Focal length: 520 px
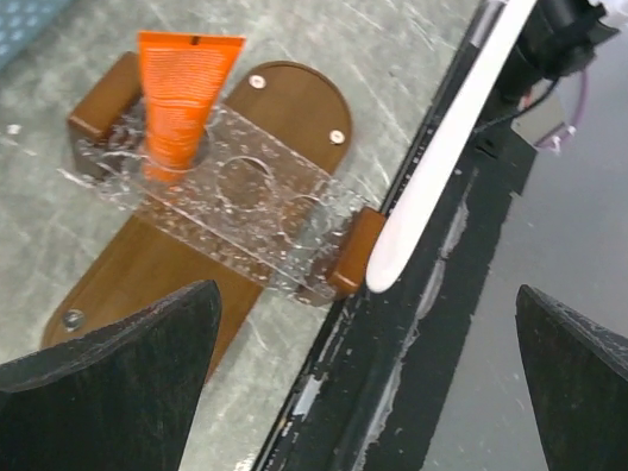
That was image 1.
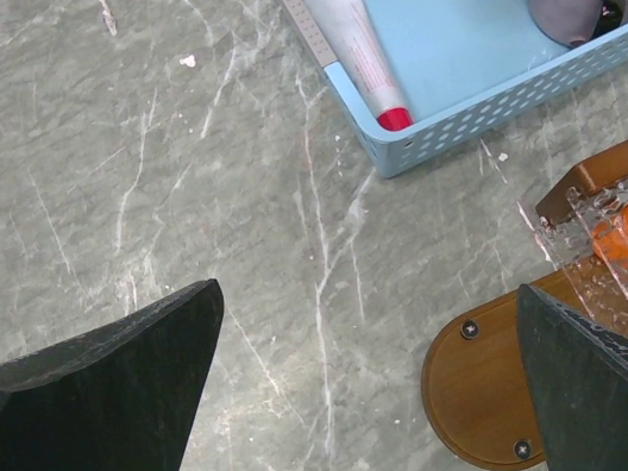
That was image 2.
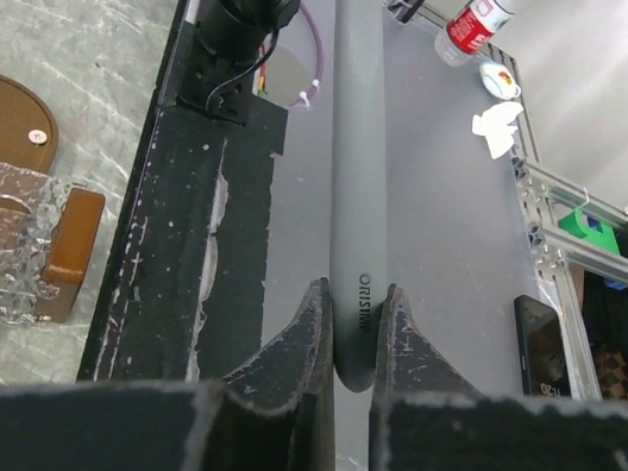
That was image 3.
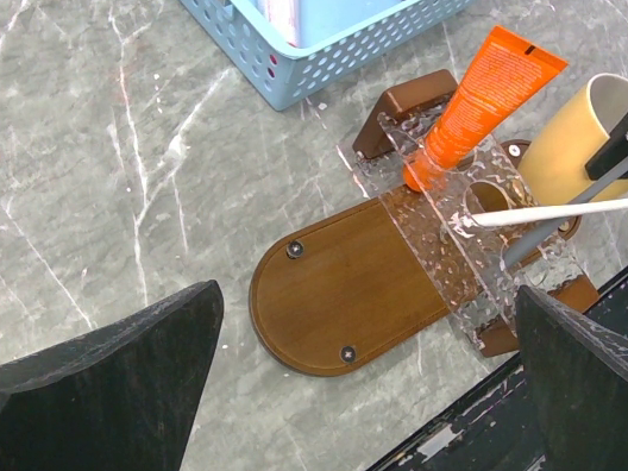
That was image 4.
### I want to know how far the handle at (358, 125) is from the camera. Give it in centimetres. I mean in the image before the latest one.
13.7

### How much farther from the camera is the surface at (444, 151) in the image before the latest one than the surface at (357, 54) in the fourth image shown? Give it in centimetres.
28.2

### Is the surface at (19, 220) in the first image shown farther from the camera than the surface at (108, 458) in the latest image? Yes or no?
yes

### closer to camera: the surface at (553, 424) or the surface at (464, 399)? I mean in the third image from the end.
surface at (553, 424)

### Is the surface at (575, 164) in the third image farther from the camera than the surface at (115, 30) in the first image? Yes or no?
yes

